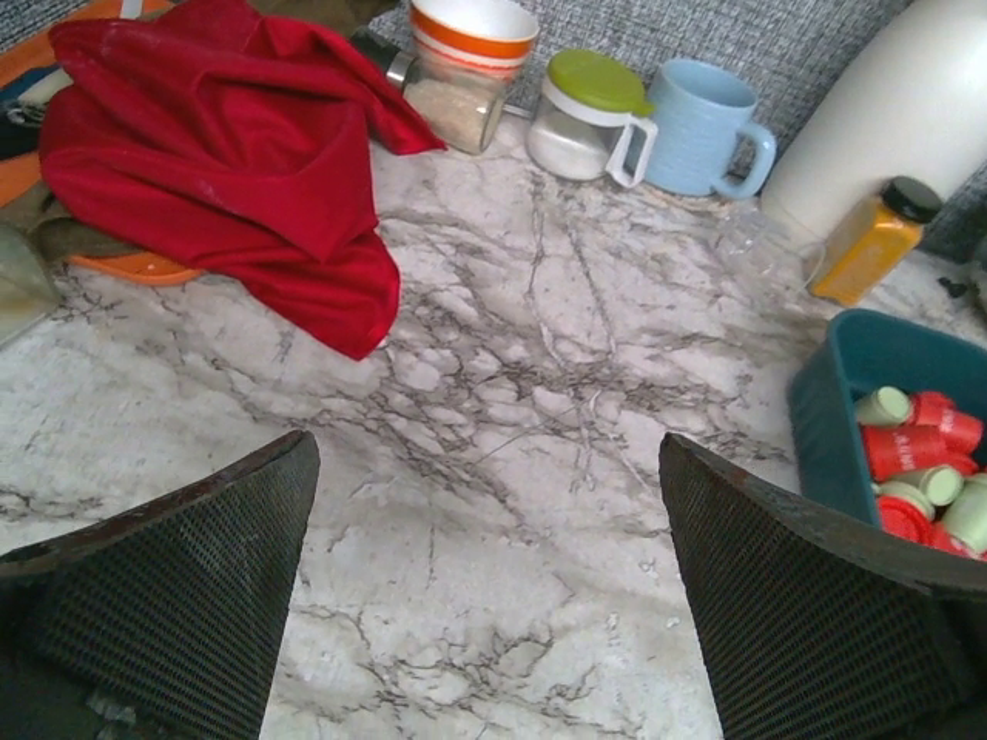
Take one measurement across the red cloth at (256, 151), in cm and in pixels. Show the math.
Actual size ~ 22.0 cm
Endpoints: (54, 49), (373, 211)
Apparent size = sqrt((373 - 54)**2 + (211 - 49)**2) = 358 px
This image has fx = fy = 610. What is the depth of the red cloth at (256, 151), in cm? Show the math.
Distance from the camera = focal length * actual size / apparent size = 610 * 22.0 / 358 = 37.5 cm
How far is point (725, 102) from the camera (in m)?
0.540
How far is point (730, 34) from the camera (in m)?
0.569
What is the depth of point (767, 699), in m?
0.092
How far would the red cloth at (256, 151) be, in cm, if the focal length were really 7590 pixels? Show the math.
Distance from the camera = focal length * actual size / apparent size = 7590 * 22.0 / 358 = 466.4 cm
